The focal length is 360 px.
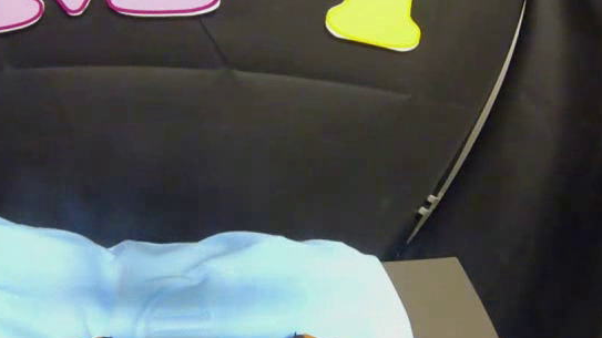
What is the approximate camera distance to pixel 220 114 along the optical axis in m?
0.499

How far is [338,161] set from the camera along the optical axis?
596mm

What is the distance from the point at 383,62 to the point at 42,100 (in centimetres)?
49.5

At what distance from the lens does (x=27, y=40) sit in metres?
0.356

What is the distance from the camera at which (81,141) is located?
46.0 centimetres

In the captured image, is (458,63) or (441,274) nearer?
(441,274)

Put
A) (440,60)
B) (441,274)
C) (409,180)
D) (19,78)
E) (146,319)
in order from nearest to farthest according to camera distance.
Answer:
(146,319), (441,274), (19,78), (440,60), (409,180)

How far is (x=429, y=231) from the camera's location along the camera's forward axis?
2.577 ft

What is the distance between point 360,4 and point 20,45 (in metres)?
0.468

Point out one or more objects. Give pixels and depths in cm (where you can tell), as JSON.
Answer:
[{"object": "grey desk", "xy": [455, 318], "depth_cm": 19.5}, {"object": "pale blue shirt", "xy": [153, 296]}]

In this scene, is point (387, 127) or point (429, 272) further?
point (387, 127)

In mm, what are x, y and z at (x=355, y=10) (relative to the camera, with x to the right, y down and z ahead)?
(87, -248, 456)

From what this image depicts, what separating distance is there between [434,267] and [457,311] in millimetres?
43

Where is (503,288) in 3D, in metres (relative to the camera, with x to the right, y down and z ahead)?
(0.426, 0.251, 0.612)

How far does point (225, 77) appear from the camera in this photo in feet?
1.540

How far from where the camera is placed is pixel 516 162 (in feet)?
2.013

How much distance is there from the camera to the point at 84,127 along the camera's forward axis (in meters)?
0.451

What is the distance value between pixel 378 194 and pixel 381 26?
1.127 feet
